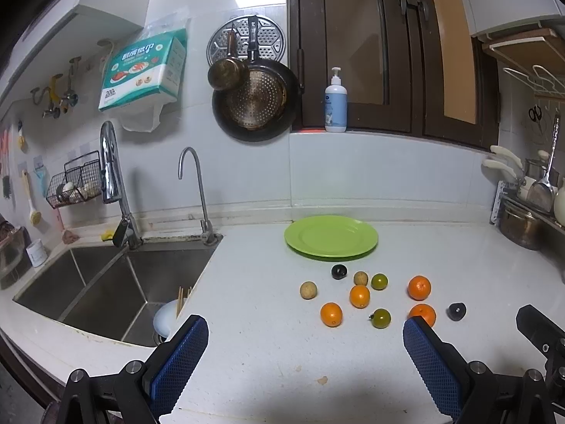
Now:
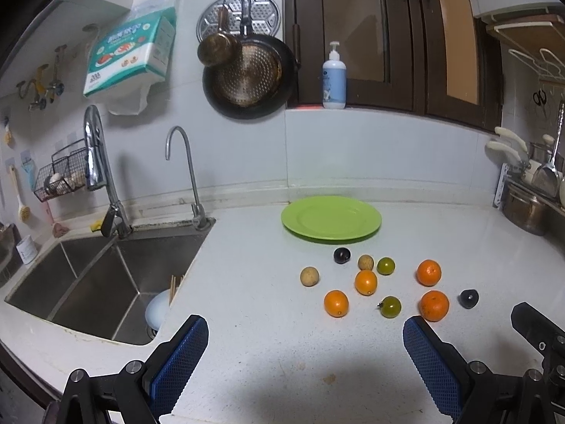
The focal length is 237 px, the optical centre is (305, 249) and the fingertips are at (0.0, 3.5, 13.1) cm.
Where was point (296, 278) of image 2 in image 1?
[296, 291]
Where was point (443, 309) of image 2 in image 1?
[430, 321]
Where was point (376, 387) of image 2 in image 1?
[364, 388]
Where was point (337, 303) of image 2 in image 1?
[331, 314]
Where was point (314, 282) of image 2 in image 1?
[313, 295]
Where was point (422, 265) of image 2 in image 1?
[413, 281]
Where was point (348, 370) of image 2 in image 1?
[340, 373]
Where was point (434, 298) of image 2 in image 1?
[422, 310]
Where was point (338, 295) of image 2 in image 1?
[333, 307]
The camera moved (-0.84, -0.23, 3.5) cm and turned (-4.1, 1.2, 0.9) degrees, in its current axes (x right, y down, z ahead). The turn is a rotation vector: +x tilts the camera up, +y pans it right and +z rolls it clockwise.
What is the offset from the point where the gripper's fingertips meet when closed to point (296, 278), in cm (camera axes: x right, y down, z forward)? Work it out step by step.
In image 1: (296, 291)
Lens distortion: small
Corrected for the turn = (296, 291) rotated by (4.1, -1.2, -0.9) degrees = (292, 274)
Parallax in x = 292 - 296 = -4 px, too small to triangulate
Depth: about 36.2 cm
Right of the camera = (x - centre x) * depth / focal length = (296 - 305) * 36.2 / 237 = -1.4 cm
Down from the camera = (y - centre y) * depth / focal length = (278 - 249) * 36.2 / 237 = 4.4 cm
Offset = (right, down, depth) - fingertips = (-1.4, 4.4, 36.2) - (0.0, 3.5, 13.1) = (-1.4, 0.9, 23.1) cm
Between the fingers? no
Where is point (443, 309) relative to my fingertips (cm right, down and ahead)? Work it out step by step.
In image 1: (430, 321)
Lens distortion: too large to triangulate
Depth: about 25.9 cm
Right of the camera: about 17.6 cm
Down from the camera: about 7.7 cm
Offset = (right, down, depth) - fingertips = (17.6, 7.7, 25.9) - (0.0, 3.5, 13.1) = (17.6, 4.2, 12.8) cm
Between the fingers? no
